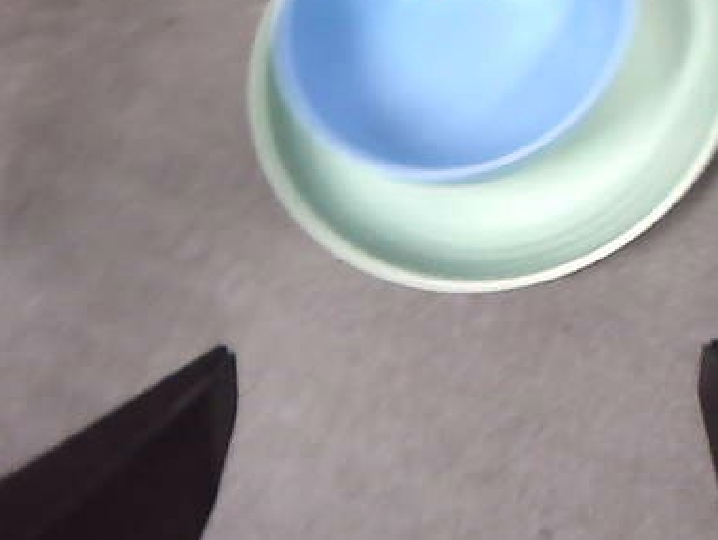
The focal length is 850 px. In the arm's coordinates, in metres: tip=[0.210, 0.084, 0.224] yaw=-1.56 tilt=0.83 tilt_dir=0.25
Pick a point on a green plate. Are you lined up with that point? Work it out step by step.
Green plate: at (521, 227)
Spot straight below the gripper: (607, 487)
Error right in the image ≈ -0.028 m
Error up in the image ≈ 0.097 m
Image right, in the arm's axes = (cos(yaw), sin(yaw)) = (cos(-1.56), sin(-1.56)) = (0.011, -1.000)
Image up, in the arm's axes = (-sin(yaw), cos(yaw)) = (1.000, 0.011)
Move = error right × image right + error up × image up = -0.028 × (0.011, -1.000) + 0.097 × (1.000, 0.011) = (0.097, 0.029) m
Goal = tip + move = (0.210, 0.084) + (0.097, 0.029) = (0.307, 0.113) m
Length of the move = √(0.097² + 0.029²) = 0.101 m
Lined up (within 0.02 m)? 0.101 ≥ 0.02, so no
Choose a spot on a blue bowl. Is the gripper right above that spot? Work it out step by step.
Blue bowl: at (454, 27)
Spot straight below the gripper: (607, 487)
Error right in the image ≈ -0.056 m
Error up in the image ≈ 0.195 m
Image right, in the arm's axes = (cos(yaw), sin(yaw)) = (cos(-1.56), sin(-1.56)) = (0.011, -1.000)
Image up, in the arm's axes = (-sin(yaw), cos(yaw)) = (1.000, 0.011)
Move = error right × image right + error up × image up = -0.056 × (0.011, -1.000) + 0.195 × (1.000, 0.011) = (0.194, 0.058) m
Goal = tip + move = (0.210, 0.084) + (0.194, 0.058) = (0.404, 0.142) m
Length of the move = √(0.194² + 0.058²) = 0.202 m
Lined up (within 0.02 m)? 0.202 ≥ 0.02, so no
